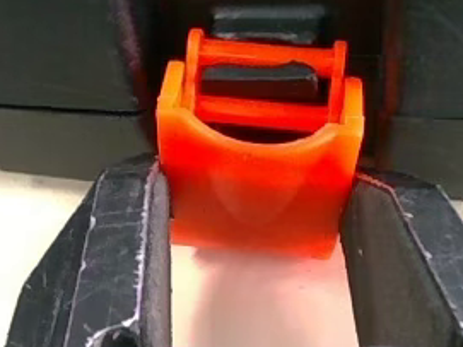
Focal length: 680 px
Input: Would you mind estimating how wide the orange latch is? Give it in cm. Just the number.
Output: 2.9
